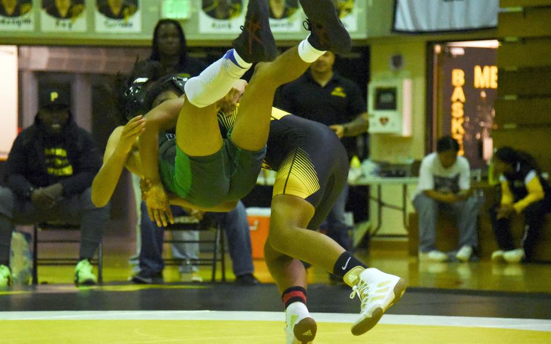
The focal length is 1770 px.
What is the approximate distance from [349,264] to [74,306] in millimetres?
3243

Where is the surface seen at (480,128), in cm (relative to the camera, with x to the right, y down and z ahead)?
(215, -45, 1862)

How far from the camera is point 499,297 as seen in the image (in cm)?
884

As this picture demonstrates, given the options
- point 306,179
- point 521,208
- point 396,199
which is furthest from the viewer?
point 396,199

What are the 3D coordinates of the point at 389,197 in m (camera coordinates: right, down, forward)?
(1.16, 0.26, 18.14)

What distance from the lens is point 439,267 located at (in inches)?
527

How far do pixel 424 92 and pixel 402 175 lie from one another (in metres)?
1.08

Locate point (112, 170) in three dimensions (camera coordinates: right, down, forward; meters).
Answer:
(-0.51, 0.00, 5.58)

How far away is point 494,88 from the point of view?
18897mm

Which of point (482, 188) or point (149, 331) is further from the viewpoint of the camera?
point (482, 188)

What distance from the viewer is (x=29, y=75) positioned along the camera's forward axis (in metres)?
19.0

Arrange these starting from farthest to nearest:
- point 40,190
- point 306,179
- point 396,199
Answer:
point 396,199 → point 40,190 → point 306,179

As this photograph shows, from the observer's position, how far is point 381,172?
683 inches

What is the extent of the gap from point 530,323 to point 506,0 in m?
9.08

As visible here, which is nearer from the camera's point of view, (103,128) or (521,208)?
(521,208)

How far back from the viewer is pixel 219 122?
5569mm

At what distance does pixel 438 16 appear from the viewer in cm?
1652

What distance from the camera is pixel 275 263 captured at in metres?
5.70

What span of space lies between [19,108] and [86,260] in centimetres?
872

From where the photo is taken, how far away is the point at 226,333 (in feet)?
20.0

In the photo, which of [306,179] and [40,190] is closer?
[306,179]

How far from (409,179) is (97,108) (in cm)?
480

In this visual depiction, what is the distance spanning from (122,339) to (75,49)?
46.7ft
